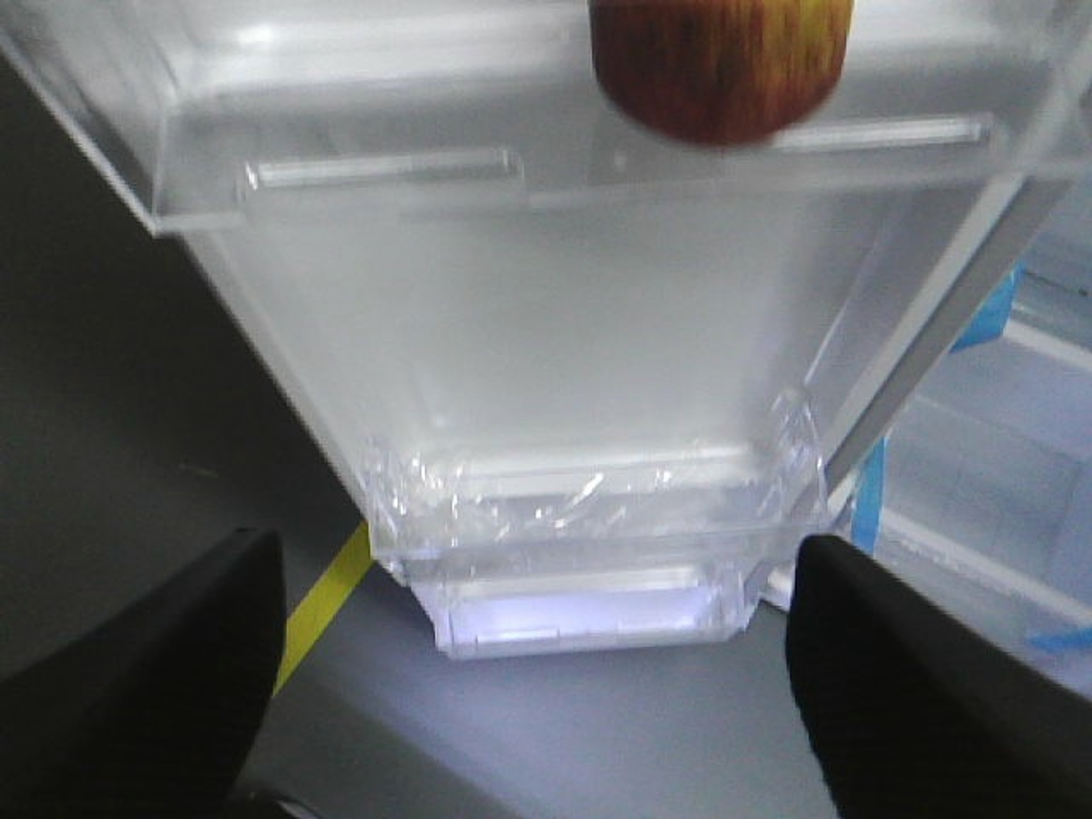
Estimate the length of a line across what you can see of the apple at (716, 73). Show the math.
True size: about 6.7 cm
Edges: (596, 73), (840, 73)
Size in the image = 840 - 596 = 244 px
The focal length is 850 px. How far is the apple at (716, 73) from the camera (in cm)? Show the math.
Depth = focal length * true size / size in the image = 850 * 6.7 / 244 = 23.3 cm
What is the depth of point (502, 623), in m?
0.847
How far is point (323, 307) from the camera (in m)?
0.410
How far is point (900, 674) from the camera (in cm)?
9.2
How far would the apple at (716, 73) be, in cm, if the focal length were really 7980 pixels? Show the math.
Depth = focal length * true size / size in the image = 7980 * 6.7 / 244 = 219.1 cm
